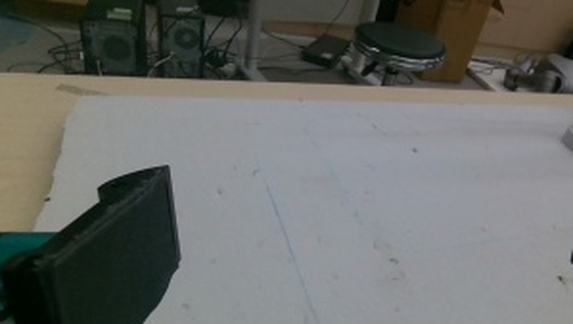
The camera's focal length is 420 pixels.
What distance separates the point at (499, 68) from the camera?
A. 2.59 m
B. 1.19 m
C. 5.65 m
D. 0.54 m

A

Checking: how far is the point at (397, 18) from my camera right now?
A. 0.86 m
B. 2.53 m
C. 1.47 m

B

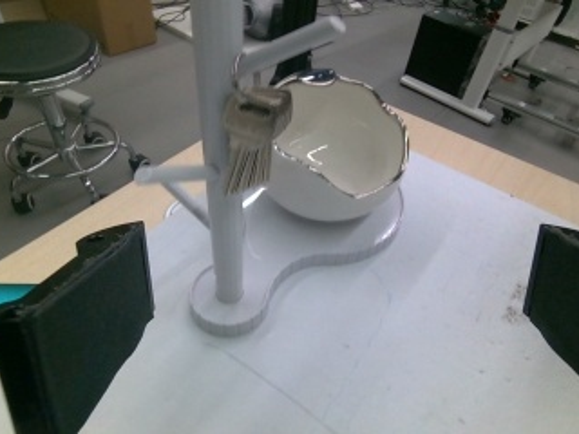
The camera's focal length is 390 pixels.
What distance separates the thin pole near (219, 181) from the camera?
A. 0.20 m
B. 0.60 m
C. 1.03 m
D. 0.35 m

A

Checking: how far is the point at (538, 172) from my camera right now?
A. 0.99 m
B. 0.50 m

B

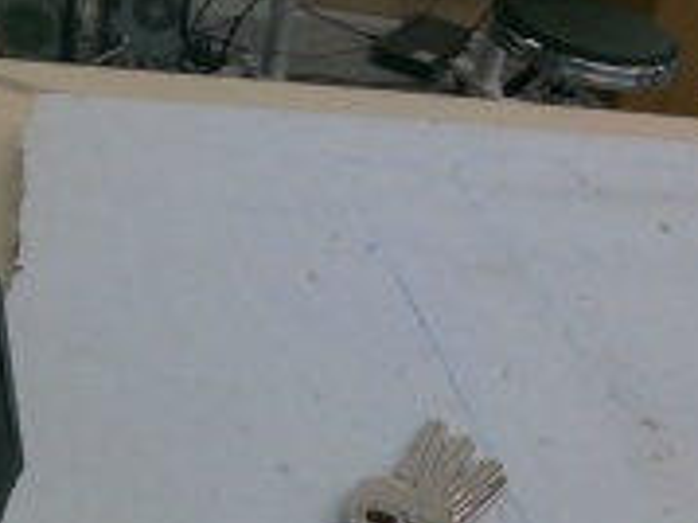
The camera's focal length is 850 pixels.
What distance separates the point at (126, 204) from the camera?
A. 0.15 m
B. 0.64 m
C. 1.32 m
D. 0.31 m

D

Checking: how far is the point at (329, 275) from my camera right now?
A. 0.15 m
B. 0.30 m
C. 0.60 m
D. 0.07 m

B

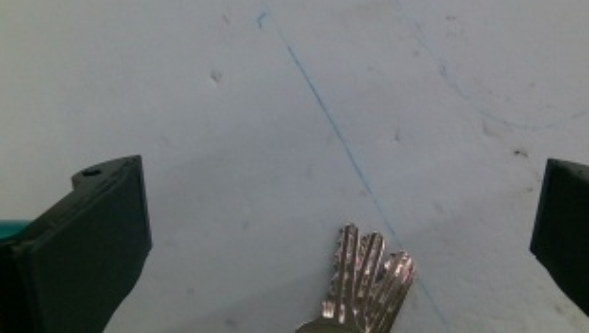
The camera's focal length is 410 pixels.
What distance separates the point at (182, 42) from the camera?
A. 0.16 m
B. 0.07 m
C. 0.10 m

A

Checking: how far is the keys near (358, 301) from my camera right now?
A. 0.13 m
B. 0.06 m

A

